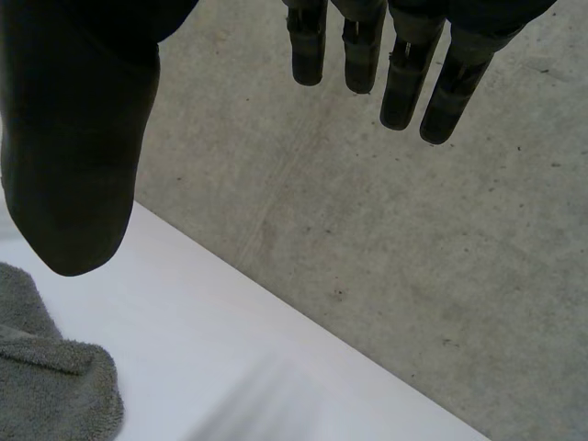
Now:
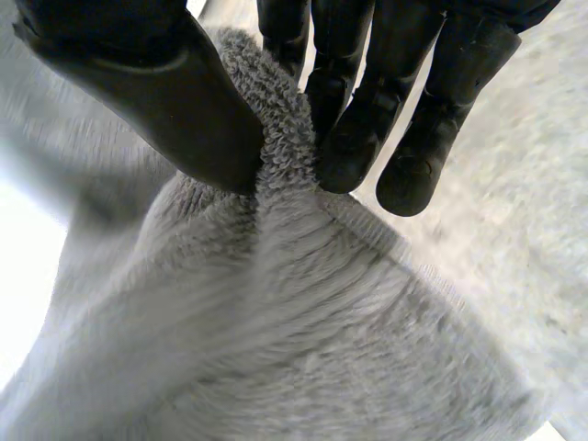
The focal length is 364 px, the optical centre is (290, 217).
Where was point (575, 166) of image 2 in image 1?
[419, 214]
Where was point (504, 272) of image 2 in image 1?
[400, 311]
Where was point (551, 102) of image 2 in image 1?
[387, 169]
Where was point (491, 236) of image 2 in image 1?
[380, 284]
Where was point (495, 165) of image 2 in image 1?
[364, 226]
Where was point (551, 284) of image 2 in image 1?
[436, 310]
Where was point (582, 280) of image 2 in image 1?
[455, 300]
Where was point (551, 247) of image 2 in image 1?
[425, 281]
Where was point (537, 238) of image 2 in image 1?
[414, 276]
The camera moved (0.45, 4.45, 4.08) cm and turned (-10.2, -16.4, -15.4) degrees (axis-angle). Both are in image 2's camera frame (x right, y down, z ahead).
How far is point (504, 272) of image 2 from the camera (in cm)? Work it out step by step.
Same point in image 1: (400, 311)
Lens distortion: small
Corrected for the turn = (400, 311) rotated by (10.2, 16.4, 15.4) degrees = (495, 295)
Parallax in y = 295 - 272 = 23 px
Pixels from centre = 295 - 217 = 78 px
Depth = (focal length * move down - pixels from centre * move ahead) / parallax = (364 * 4.45 - 78 * 4.08) / 23 = (1619.8 - 318.24) / 23 = 1301.56 / 23 = 56.6 cm
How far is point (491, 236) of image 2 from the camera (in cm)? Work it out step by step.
Same point in image 1: (380, 284)
Lens distortion: small
Corrected for the turn = (380, 284) rotated by (10.2, 16.4, 15.4) degrees = (482, 261)
Parallax in y = 261 - 236 = 25 px
Pixels from centre = 261 - 217 = 44 px
Depth = (focal length * move down - pixels from centre * move ahead) / parallax = (364 * 4.45 - 44 * 4.08) / 25 = (1619.8 - 179.52) / 25 = 1440.28 / 25 = 57.6 cm
